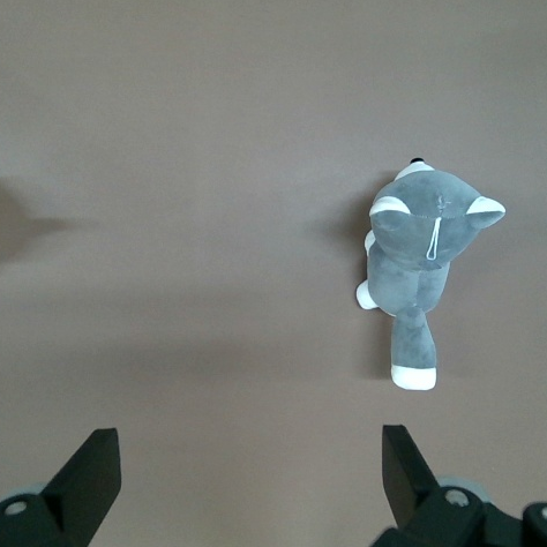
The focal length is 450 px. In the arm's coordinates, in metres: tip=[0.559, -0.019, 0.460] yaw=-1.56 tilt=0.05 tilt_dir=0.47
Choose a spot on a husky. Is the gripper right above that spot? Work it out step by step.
Husky: at (418, 267)
Where the gripper would land: (278, 291)
Error right in the picture: about 0.161 m
Error up in the picture: about 0.039 m
Picture right, in the arm's axes = (cos(yaw), sin(yaw)) = (cos(-1.56), sin(-1.56)) = (0.011, -1.000)
Picture up, in the arm's axes = (-sin(yaw), cos(yaw)) = (1.000, 0.011)
Move = error right * picture right + error up * picture up = 0.161 * (0.011, -1.000) + 0.039 * (1.000, 0.011) = (0.041, -0.161) m
Goal = tip + move = (0.559, -0.019) + (0.041, -0.161) = (0.600, -0.180) m
Distance to move = sqrt(0.041^2 + (-0.161)^2) = 0.166 m
Lined up (within 0.02 m)? 0.166 >= 0.02, so no
